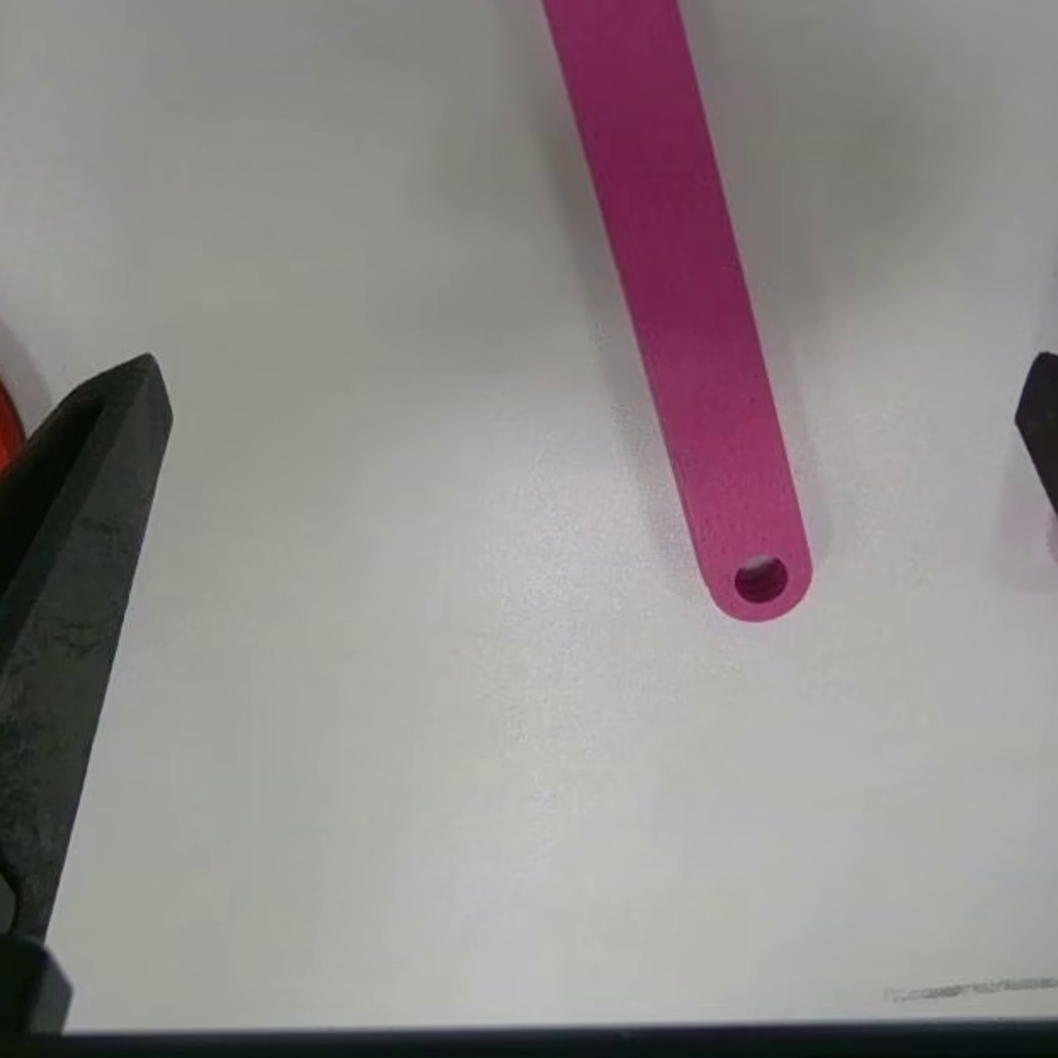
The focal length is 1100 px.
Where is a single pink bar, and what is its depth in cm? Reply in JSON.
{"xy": [657, 227], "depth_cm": 16.3}
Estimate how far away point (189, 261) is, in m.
0.17
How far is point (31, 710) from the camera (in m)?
0.09
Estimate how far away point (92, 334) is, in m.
0.17
